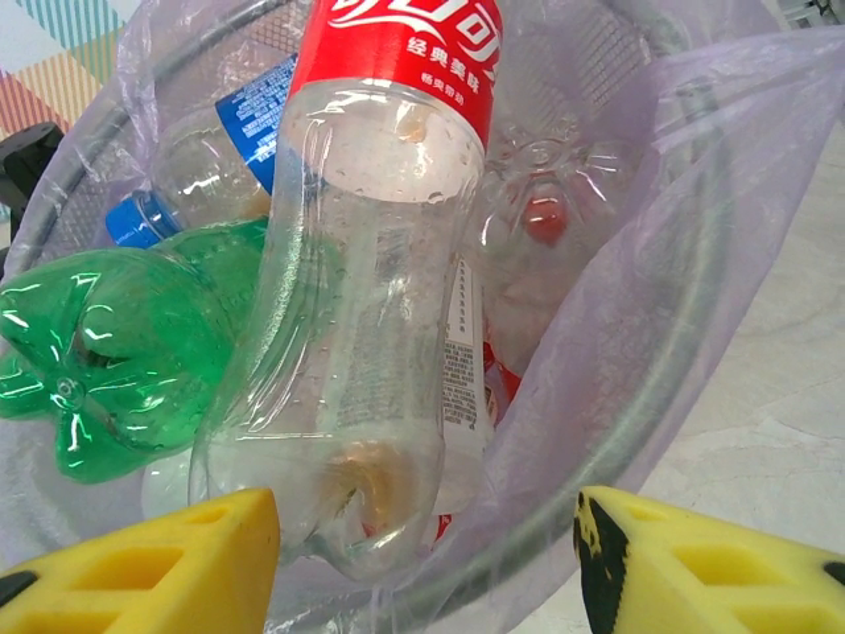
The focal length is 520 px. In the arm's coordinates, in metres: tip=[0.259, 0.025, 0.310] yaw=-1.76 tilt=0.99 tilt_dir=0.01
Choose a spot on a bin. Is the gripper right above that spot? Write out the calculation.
Bin: at (693, 251)
Spot straight below the gripper: (453, 527)
Offset right in the picture ≈ 0.060 m
Offset up in the picture ≈ 0.056 m
Picture right, in the arm's axes = (cos(yaw), sin(yaw)) = (cos(-1.76), sin(-1.76)) = (-0.188, -0.982)
Picture up, in the arm's axes = (-sin(yaw), cos(yaw)) = (0.982, -0.188)
Move = offset right × picture right + offset up × picture up = 0.060 × (-0.188, -0.982) + 0.056 × (0.982, -0.188) = (0.044, -0.069) m
New position = tip + move = (0.259, 0.025) + (0.044, -0.069) = (0.303, -0.044) m
Distance to move = √(0.044² + (-0.069)²) = 0.082 m
Lined up (within 0.02 m)? 0.082 ≥ 0.02, so no
